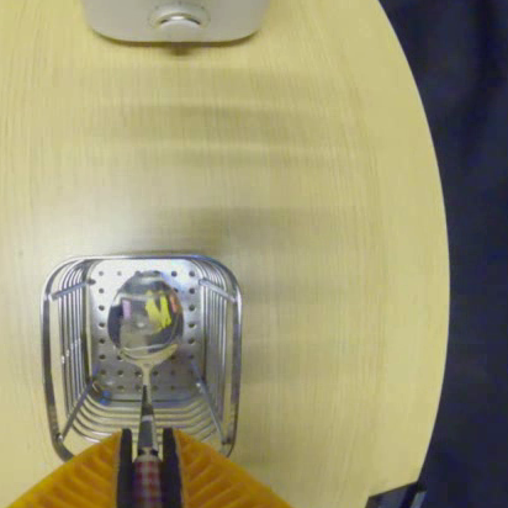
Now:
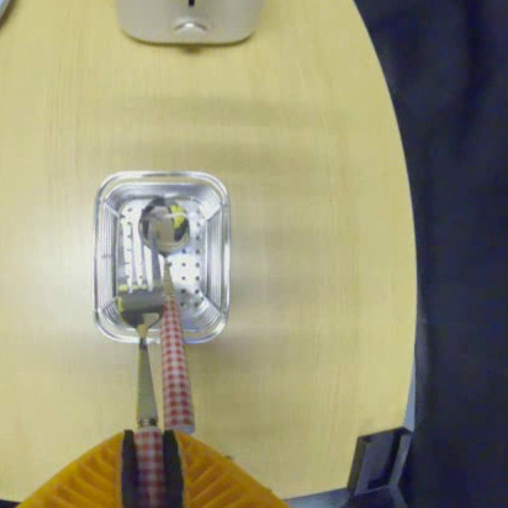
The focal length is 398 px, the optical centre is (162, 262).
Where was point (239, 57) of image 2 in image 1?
[242, 58]
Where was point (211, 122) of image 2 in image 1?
[205, 144]
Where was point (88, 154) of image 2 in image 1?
[46, 190]
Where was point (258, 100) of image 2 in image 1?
[265, 113]
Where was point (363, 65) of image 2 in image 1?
[388, 69]
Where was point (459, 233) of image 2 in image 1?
[464, 244]
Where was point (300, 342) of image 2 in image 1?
[314, 415]
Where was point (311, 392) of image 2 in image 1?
[323, 465]
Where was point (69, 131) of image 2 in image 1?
[22, 158]
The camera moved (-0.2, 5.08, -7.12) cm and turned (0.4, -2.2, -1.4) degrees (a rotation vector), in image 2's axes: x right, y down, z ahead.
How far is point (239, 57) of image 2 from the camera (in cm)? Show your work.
In image 1: (242, 58)
Lens distortion: too large to triangulate
Depth by eye ≈ 31.9 cm
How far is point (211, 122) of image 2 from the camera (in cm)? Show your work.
In image 1: (205, 144)
Lens distortion: too large to triangulate
Depth by eye ≈ 31.9 cm
